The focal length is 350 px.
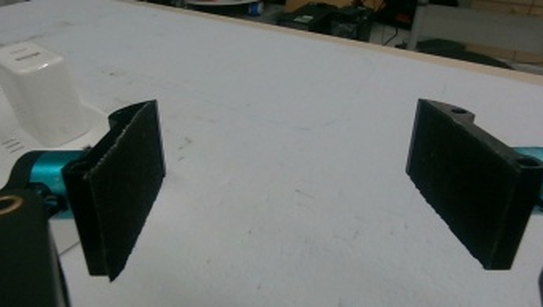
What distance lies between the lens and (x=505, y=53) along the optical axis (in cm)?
156.3

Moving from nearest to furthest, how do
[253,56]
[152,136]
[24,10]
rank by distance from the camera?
[152,136] → [253,56] → [24,10]

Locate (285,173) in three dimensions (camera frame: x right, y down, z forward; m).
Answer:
(0.009, 0.013, 0.231)

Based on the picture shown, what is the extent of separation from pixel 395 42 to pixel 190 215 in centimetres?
233.9

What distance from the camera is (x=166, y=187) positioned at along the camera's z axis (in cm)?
21.7

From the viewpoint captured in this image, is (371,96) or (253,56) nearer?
(371,96)

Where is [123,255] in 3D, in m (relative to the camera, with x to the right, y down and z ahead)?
(-0.034, 0.023, 0.079)

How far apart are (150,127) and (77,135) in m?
0.139

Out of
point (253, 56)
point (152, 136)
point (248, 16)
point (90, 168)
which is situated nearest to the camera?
point (90, 168)

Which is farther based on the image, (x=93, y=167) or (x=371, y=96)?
(x=371, y=96)

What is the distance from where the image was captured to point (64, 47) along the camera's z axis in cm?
40.3

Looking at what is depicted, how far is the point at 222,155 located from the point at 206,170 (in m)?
0.018

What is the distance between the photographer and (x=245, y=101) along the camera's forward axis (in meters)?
0.307

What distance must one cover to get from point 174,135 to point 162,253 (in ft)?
0.357

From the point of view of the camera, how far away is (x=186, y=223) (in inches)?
7.67

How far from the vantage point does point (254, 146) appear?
0.832ft

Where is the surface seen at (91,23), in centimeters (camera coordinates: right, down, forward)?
(-25.8, -18.7, 48.0)

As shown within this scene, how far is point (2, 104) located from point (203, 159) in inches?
5.82

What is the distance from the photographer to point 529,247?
7.49 inches

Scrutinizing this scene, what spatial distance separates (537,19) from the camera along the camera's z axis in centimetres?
141.3

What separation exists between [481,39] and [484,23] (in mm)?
70

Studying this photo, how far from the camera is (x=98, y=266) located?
0.239 feet

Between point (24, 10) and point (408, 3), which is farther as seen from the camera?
point (408, 3)
